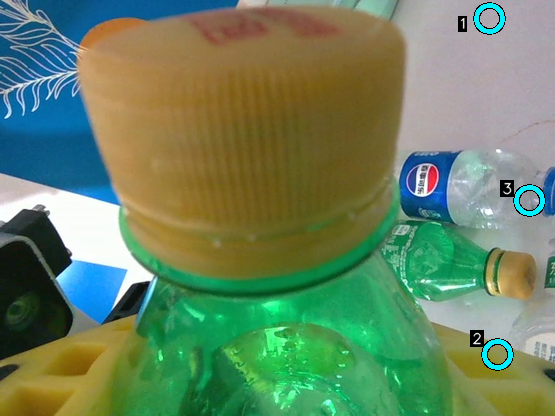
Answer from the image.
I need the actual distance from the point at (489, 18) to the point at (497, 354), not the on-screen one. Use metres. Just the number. 0.36
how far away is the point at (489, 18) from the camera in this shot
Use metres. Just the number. 0.32
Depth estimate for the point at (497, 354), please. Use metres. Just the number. 0.07
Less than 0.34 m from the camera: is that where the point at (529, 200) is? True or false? True.
